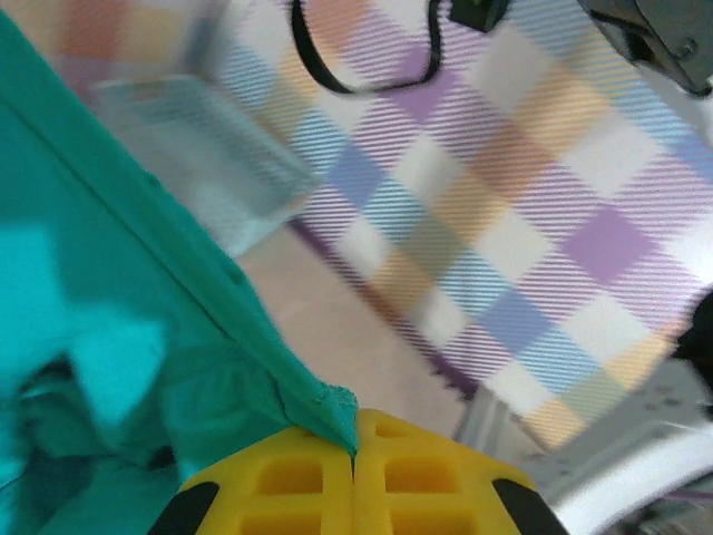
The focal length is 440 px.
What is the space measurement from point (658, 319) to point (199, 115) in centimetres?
78.0

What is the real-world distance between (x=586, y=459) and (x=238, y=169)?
64.9 cm

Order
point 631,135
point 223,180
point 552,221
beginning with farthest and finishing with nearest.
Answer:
1. point 223,180
2. point 552,221
3. point 631,135

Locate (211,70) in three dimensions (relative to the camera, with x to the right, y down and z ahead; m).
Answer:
(-0.250, -0.356, 0.780)

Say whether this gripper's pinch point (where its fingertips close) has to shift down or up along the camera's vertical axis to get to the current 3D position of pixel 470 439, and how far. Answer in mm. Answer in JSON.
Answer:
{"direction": "down", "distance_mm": 212}

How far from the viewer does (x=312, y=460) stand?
7.1 cm

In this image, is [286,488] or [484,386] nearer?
[286,488]

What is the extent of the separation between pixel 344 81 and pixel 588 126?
36.2 cm

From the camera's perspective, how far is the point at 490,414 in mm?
697

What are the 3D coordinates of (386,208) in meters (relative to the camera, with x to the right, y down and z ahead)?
(0.060, -0.100, 0.728)

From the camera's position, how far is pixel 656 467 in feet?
0.967

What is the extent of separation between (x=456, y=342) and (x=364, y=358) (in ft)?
0.658

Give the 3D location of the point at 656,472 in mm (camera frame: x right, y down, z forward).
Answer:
(210, 139, 297)

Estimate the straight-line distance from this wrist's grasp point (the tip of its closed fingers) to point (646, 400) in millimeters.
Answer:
300

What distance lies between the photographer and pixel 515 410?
29.00 inches

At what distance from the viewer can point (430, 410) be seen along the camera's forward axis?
0.627 m

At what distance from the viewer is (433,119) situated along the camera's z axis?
0.648 metres

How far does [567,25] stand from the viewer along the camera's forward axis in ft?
1.765

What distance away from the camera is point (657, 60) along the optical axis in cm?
15.7

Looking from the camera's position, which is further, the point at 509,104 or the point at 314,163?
the point at 314,163

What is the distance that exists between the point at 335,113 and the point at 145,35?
0.308m

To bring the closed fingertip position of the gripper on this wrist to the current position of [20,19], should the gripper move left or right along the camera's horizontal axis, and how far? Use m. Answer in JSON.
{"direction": "left", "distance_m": 0.388}

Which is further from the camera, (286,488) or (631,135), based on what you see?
(631,135)

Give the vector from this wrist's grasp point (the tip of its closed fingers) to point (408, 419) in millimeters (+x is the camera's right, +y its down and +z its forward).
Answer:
(78, 168, 498)

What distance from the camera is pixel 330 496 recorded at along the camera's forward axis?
0.197 ft

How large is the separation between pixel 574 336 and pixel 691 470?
384 millimetres

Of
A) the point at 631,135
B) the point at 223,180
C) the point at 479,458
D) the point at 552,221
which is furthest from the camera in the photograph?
the point at 223,180
